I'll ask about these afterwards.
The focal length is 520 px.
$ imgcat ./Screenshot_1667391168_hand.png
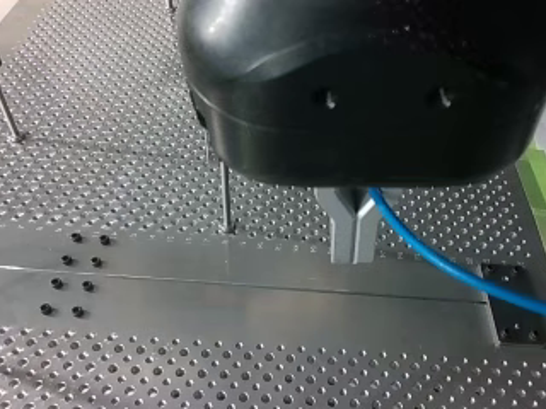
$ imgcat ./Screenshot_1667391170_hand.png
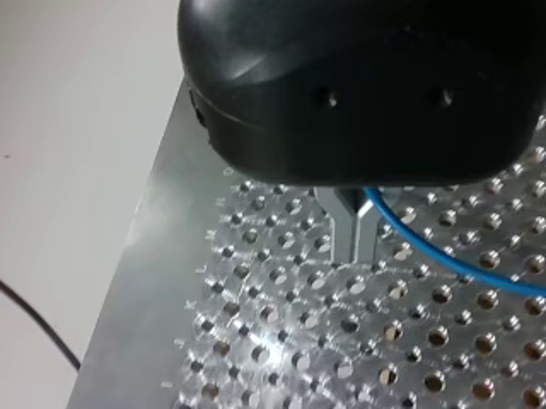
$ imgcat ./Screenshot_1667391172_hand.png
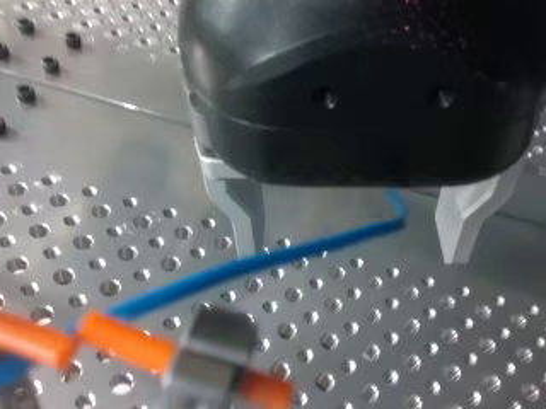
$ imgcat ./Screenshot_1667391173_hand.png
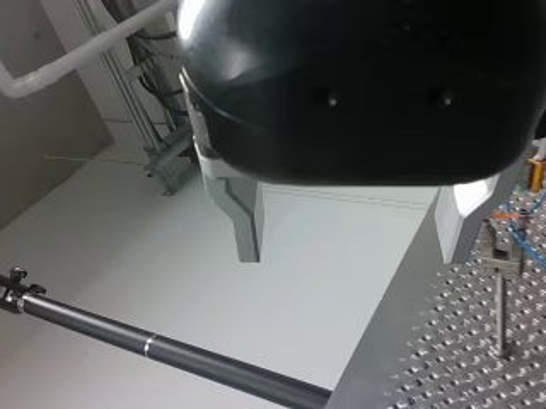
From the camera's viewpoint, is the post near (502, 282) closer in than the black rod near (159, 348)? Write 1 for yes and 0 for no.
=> 1
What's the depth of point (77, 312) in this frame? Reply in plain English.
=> Relative to the camera, point (77, 312) sits at a depth of 72.4 centimetres.
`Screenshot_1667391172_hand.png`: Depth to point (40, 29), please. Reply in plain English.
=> Measured from the camera, point (40, 29) is 34.6 centimetres away.
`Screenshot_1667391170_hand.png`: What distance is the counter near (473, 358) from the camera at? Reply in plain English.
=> Seen from the camera, the counter near (473, 358) lies at a depth of 21.8 centimetres.
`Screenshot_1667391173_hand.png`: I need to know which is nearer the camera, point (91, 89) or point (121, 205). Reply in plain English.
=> Comparing point (91, 89) and point (121, 205), the smaller distance from the camera belongs to point (121, 205).
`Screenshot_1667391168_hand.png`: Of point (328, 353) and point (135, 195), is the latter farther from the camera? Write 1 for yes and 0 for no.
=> 1
